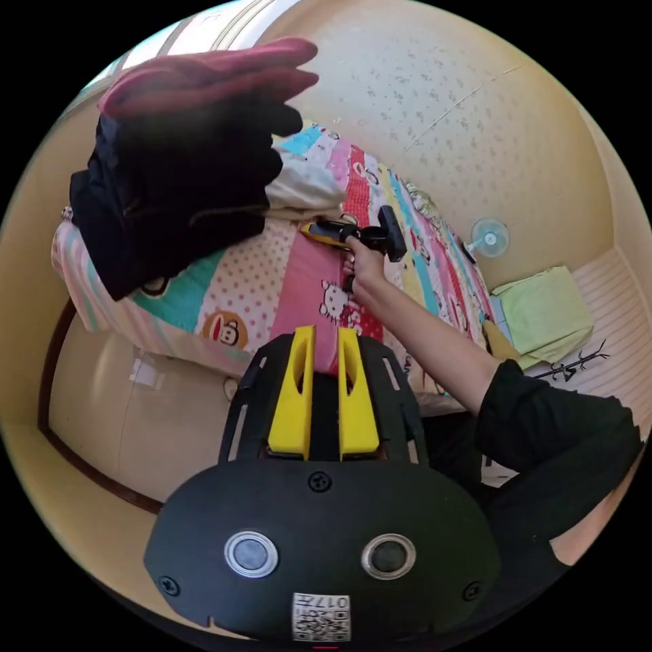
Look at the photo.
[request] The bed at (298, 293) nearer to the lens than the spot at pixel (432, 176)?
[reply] yes
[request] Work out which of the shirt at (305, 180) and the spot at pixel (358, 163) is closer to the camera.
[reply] the shirt at (305, 180)
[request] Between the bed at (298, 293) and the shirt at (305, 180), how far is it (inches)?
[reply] about 10.0 in
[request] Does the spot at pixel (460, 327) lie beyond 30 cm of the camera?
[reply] yes
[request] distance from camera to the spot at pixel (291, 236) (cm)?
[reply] about 34.5 cm
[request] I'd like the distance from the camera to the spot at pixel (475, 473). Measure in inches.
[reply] about 15.7 in
